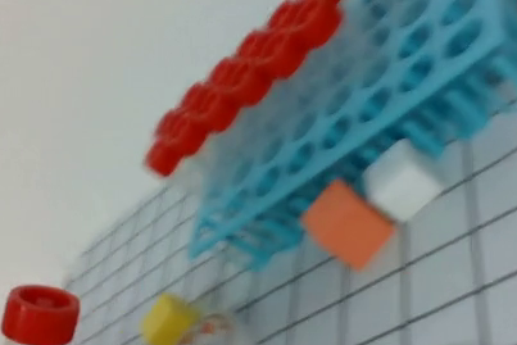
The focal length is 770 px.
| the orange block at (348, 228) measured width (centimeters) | 4.4 |
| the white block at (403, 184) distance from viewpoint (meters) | 0.409 |
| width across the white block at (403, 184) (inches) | 1.5 |
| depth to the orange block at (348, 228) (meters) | 0.422 |
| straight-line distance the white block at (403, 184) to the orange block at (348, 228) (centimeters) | 3.9 |
